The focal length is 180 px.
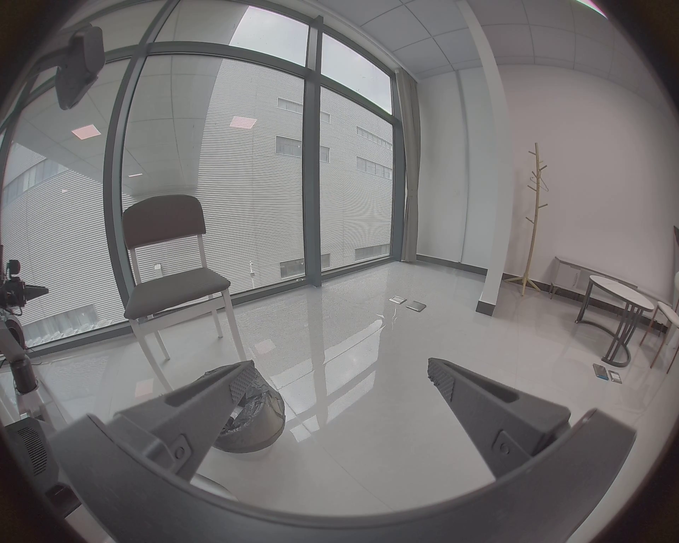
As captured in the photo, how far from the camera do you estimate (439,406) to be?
1.796 ft

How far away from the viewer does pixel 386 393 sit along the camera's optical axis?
0.64 metres

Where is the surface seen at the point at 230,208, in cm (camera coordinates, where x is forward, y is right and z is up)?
(119.4, -80.6, 47.3)

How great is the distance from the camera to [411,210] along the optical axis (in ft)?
7.86

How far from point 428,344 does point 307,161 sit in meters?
1.64

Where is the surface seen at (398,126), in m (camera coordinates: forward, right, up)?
(2.108, 0.850, 2.074)

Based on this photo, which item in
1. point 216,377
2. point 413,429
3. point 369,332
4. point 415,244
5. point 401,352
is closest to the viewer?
point 216,377

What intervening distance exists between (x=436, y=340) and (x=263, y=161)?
1.75 metres

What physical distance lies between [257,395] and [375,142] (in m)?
2.61

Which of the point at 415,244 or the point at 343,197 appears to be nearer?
the point at 343,197

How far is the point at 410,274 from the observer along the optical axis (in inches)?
81.63

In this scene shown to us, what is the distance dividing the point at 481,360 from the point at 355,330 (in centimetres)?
72.0

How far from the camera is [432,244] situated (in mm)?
2513

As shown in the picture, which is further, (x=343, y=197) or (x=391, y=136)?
(x=391, y=136)

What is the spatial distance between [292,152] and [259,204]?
0.56 metres

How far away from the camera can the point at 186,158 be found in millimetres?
885

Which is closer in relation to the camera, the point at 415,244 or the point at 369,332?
the point at 369,332

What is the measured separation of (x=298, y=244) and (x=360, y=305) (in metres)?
0.80

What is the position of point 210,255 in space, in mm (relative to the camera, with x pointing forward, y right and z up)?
(1172, -939, 123)

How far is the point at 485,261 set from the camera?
2005 millimetres

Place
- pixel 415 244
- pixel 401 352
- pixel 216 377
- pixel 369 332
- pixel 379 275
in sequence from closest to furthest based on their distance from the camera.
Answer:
pixel 216 377
pixel 401 352
pixel 369 332
pixel 379 275
pixel 415 244

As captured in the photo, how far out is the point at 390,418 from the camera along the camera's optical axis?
531 mm

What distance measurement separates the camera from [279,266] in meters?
1.58
